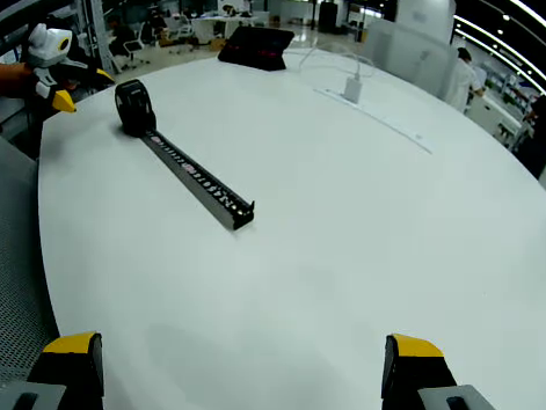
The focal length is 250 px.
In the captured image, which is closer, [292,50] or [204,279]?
[204,279]

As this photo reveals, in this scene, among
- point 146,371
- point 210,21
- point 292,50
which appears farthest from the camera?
point 210,21

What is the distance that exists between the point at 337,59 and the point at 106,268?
3.174ft

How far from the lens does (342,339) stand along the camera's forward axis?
0.167 metres

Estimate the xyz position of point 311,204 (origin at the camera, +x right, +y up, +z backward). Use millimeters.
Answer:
(41, 1, -260)

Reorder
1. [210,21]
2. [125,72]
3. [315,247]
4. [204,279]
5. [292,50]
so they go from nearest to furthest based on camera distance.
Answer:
1. [204,279]
2. [315,247]
3. [292,50]
4. [125,72]
5. [210,21]

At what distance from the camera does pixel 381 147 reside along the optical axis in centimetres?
36.4

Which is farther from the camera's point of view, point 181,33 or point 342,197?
point 181,33

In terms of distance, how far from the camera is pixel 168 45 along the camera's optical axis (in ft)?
12.088

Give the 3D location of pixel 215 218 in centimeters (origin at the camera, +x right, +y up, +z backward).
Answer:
(-5.6, -1.3, -23.4)

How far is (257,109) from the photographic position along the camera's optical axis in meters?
0.405

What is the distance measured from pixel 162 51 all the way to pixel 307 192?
4572 mm

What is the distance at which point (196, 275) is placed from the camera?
191 millimetres

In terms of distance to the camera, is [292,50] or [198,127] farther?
[292,50]

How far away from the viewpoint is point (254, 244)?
21.9 cm

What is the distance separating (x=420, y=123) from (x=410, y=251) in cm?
39.4

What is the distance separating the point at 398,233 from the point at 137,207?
0.933ft

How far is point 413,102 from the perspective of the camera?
1.898ft

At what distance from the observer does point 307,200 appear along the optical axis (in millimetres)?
262

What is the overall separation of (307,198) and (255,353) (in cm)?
16.7

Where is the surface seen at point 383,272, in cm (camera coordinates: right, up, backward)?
(10.6, -6.2, -21.1)

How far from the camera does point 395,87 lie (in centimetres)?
65.6

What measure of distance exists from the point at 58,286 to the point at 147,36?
5.108 metres
